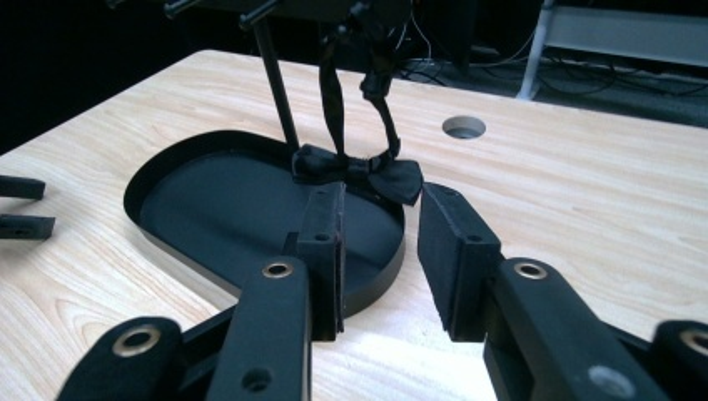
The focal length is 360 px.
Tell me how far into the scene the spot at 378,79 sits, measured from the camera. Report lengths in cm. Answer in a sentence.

The camera sees the spot at 378,79 at a depth of 22.0 cm.

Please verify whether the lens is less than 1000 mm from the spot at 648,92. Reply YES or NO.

NO.

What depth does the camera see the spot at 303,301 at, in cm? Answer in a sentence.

The camera is separated from the spot at 303,301 by 6.2 cm.

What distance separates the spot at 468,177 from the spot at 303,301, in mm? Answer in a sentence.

The direct distance between the spot at 468,177 and the spot at 303,301 works out to 326 mm.

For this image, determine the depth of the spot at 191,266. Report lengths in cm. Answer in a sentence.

In camera coordinates, the spot at 191,266 has a depth of 30.9 cm.

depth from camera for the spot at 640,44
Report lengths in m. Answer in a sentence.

The distance from the camera to the spot at 640,44 is 1.274 m.

